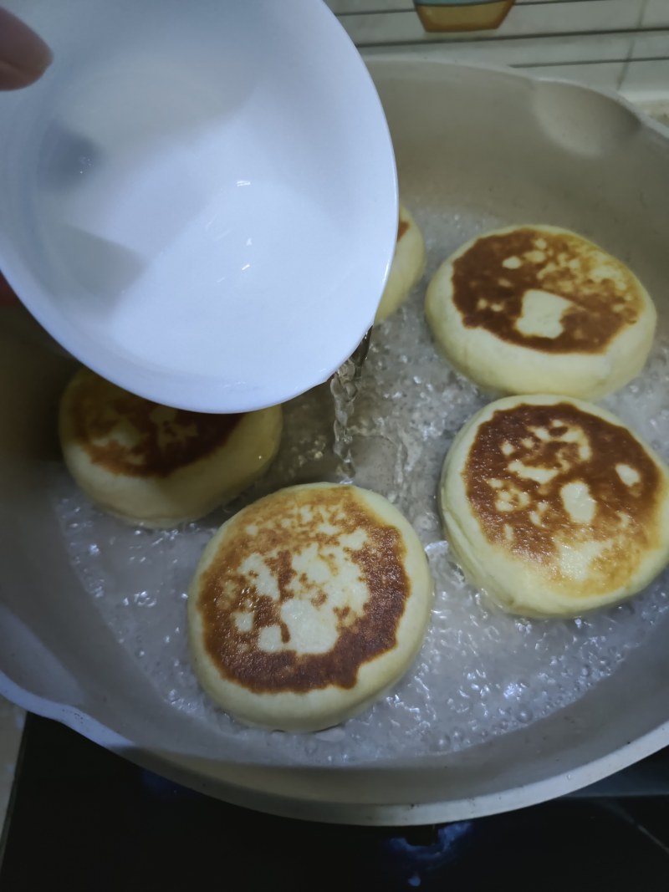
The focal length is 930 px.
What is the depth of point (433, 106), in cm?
36.1
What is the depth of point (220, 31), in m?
0.240
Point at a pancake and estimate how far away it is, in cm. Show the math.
Position in the image: (308, 607)
Endpoints: (218, 705), (395, 508)
Apparent size = sqrt((395 - 218)^2 + (705 - 508)^2) = 265 px
True size: about 8.3 cm
Depth = focal length * true size / apparent size = 930 * 8.3 / 265 = 29.1 cm
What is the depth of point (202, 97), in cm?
24.9
